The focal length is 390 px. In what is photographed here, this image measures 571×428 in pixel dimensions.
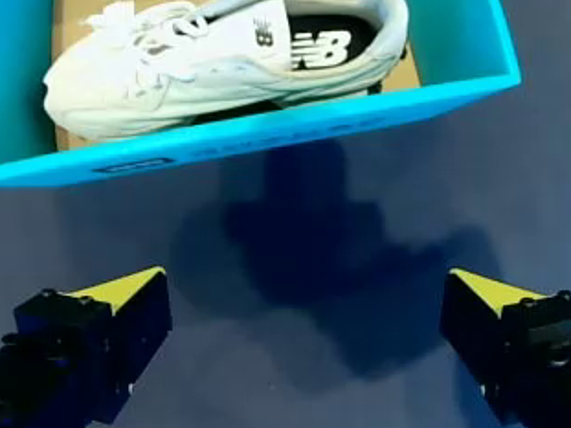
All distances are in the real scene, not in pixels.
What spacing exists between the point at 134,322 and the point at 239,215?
24.9cm

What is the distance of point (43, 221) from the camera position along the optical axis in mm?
323

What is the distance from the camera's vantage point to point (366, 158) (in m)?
0.35

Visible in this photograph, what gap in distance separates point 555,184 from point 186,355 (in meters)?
0.44

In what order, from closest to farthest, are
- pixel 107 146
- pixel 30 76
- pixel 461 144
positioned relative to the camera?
pixel 107 146 → pixel 30 76 → pixel 461 144

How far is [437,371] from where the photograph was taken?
14.74 inches

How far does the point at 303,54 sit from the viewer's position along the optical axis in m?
0.29

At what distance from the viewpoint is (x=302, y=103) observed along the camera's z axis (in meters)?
0.26

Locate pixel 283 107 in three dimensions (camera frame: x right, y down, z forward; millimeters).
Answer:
(-2, -74, 263)

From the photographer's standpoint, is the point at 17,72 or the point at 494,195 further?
the point at 494,195

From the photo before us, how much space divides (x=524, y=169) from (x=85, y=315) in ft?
1.40

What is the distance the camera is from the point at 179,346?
1.133 feet

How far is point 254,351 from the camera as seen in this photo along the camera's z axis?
1.155 ft

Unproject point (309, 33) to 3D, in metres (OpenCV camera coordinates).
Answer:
(0.018, -0.143, 0.286)

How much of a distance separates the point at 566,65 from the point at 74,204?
576 mm

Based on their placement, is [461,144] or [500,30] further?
[461,144]

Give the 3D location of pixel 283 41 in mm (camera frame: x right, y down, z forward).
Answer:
(-2, -107, 224)

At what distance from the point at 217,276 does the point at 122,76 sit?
0.19 metres

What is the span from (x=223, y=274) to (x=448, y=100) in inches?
9.29

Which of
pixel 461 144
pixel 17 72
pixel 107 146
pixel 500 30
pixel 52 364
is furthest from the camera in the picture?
pixel 461 144

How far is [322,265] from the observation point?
35.1cm

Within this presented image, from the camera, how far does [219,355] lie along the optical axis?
1.146ft

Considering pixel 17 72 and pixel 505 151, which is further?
pixel 505 151
